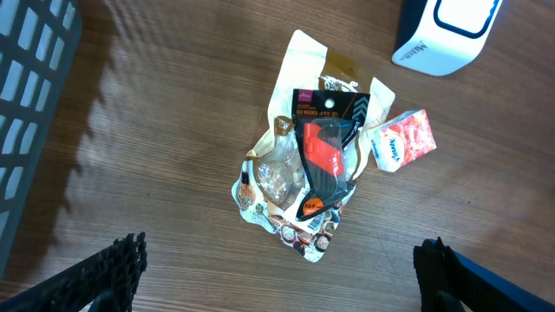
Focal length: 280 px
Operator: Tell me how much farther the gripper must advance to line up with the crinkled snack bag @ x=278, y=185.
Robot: 17.6 centimeters.
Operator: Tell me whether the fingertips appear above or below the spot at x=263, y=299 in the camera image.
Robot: Above.
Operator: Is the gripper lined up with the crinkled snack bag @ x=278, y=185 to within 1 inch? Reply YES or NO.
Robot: NO.
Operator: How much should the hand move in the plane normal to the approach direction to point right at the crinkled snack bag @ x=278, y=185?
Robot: 0.1 centimeters right, 8.1 centimeters down.
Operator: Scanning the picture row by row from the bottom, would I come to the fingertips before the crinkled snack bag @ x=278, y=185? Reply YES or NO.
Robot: YES.
